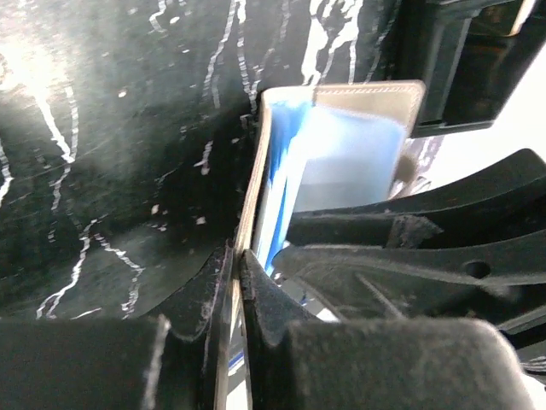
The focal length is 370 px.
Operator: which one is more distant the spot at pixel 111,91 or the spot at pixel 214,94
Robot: Between the spot at pixel 111,91 and the spot at pixel 214,94, the one lying at greater depth is the spot at pixel 214,94.
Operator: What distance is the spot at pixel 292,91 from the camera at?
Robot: The z-distance from the camera to the spot at pixel 292,91 is 18.4 centimetres.
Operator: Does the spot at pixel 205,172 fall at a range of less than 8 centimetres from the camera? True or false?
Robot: False.
